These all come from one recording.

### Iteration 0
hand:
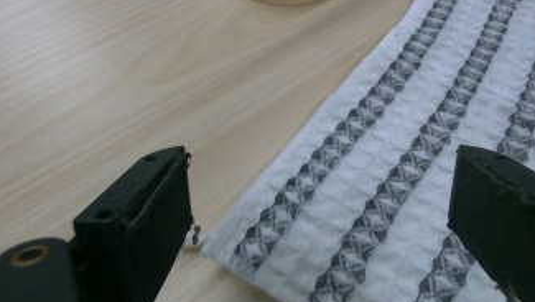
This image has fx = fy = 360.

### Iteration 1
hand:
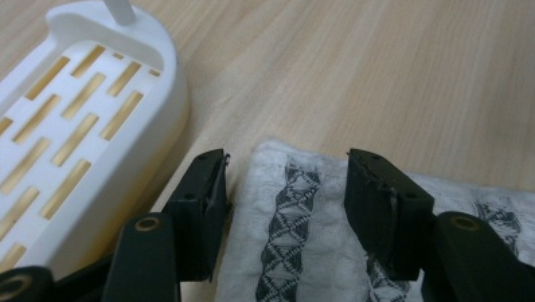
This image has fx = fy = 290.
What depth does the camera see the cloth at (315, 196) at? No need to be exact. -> 0.11 m
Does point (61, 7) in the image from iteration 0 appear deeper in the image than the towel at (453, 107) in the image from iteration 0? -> yes
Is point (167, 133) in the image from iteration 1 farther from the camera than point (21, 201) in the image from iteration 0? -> no
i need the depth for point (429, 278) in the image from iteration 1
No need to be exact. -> 0.07 m
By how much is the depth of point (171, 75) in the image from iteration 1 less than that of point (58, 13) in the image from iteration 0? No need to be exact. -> 0.14 m
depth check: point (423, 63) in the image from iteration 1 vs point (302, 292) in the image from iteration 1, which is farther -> point (423, 63) in the image from iteration 1
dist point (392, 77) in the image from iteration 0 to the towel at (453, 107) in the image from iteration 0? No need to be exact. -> 0.04 m
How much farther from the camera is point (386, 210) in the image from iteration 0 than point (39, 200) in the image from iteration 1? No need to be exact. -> 0.06 m
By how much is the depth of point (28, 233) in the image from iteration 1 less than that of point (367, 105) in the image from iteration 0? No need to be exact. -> 0.09 m
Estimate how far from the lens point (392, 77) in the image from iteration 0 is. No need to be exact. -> 0.19 m
